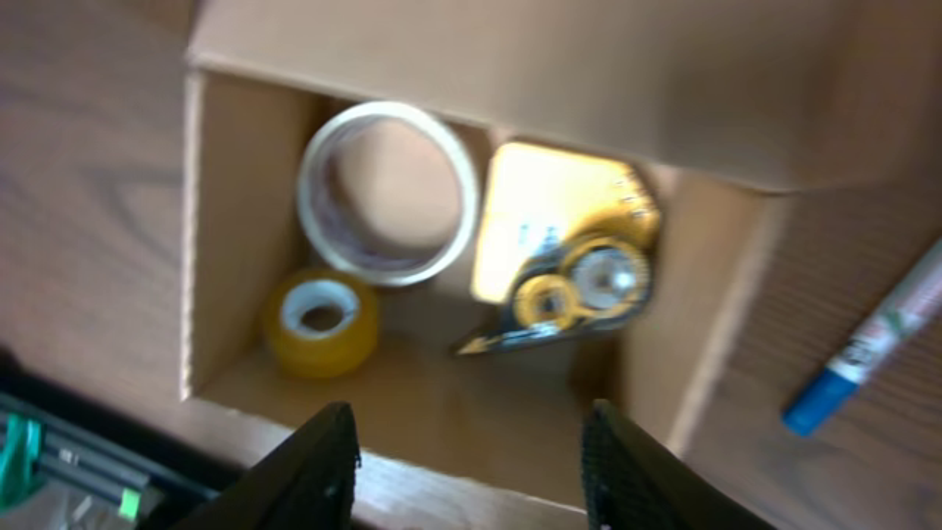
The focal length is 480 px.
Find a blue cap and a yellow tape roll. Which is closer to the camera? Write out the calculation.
Blue cap: at (822, 398), depth ≈ 24.7 cm
Yellow tape roll: at (318, 352), depth ≈ 22.0 cm
Compare the depths: 22.0 < 24.7
Answer: yellow tape roll
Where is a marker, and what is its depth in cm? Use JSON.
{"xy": [907, 308], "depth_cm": 22.8}
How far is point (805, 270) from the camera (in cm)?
24.0
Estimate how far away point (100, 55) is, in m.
0.261
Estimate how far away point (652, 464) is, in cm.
6.6
